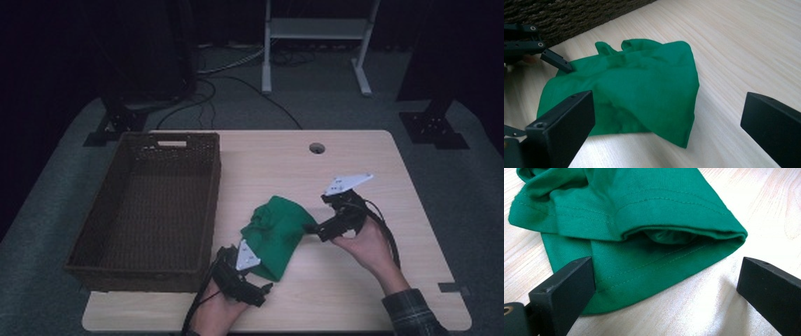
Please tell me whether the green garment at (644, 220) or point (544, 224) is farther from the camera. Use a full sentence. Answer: Between the green garment at (644, 220) and point (544, 224), the greater distance from the camera belongs to point (544, 224).
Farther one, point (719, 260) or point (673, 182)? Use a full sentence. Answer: Of the pair point (719, 260) and point (673, 182), the one farther out is point (719, 260).
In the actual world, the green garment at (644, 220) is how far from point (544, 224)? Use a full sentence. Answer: The green garment at (644, 220) and point (544, 224) are 68 millimeters apart.
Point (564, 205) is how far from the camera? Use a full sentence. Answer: The distance between the camera and point (564, 205) comes out to 94 millimeters.
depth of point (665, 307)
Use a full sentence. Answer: Relative to the camera, point (665, 307) sits at a depth of 92 millimeters.
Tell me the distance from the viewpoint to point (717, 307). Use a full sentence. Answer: Looking through the camera, point (717, 307) is about 92 millimeters away.
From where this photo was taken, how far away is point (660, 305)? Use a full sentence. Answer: The range from the camera to point (660, 305) is 93 millimeters.
